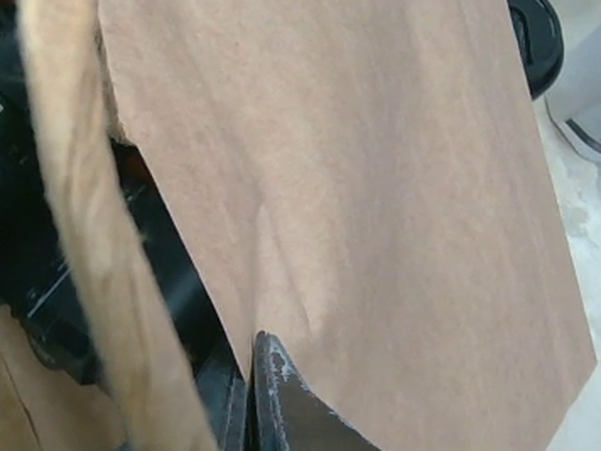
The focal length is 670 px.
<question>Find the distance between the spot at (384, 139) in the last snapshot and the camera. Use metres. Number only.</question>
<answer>0.213</answer>
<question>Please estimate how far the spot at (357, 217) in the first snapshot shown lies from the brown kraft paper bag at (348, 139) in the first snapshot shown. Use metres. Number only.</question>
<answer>0.023</answer>
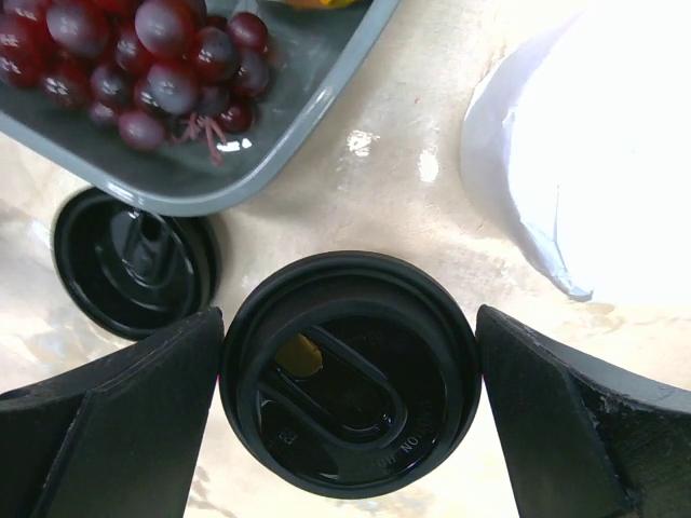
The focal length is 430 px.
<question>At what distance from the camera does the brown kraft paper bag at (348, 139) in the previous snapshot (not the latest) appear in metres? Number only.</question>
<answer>0.197</answer>
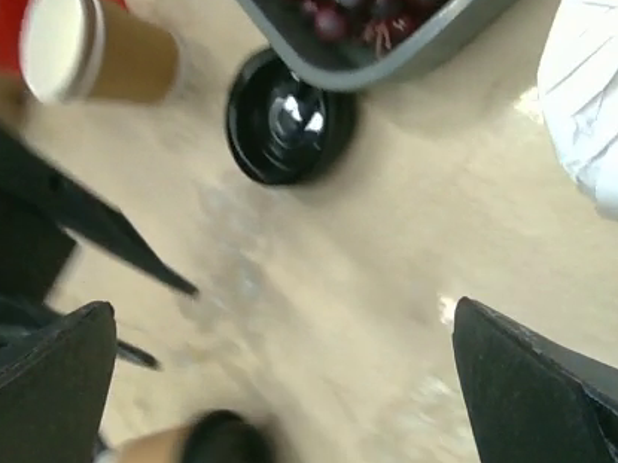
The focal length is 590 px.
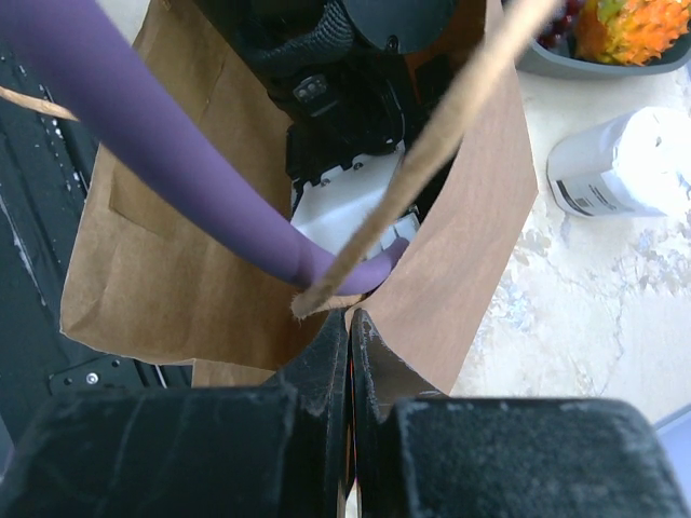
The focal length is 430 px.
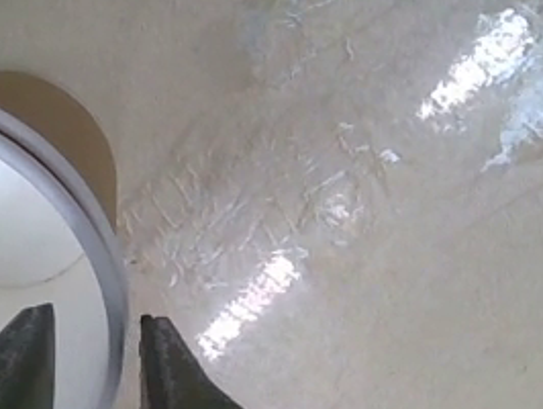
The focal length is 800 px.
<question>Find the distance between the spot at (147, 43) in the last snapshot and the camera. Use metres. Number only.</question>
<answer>0.228</answer>
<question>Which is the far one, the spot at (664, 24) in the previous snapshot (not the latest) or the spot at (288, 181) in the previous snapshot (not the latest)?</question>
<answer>spot at (664, 24) in the previous snapshot (not the latest)</answer>
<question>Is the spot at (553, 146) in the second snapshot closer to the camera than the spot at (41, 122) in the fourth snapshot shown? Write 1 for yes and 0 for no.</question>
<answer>1</answer>
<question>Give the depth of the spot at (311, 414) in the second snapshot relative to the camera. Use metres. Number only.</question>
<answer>0.135</answer>
